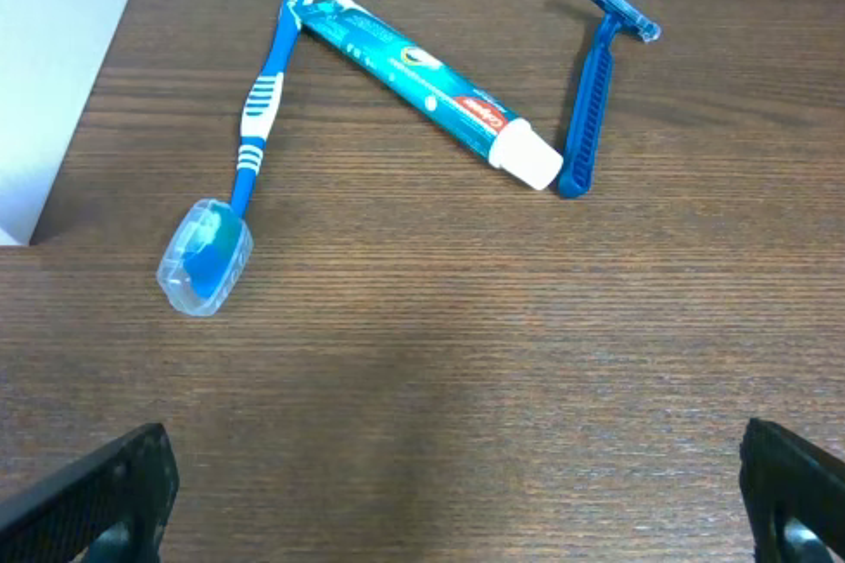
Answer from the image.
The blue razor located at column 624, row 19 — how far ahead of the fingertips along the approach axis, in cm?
21.8cm
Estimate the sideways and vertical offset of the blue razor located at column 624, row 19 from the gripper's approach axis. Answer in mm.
right: 85mm and up: 61mm
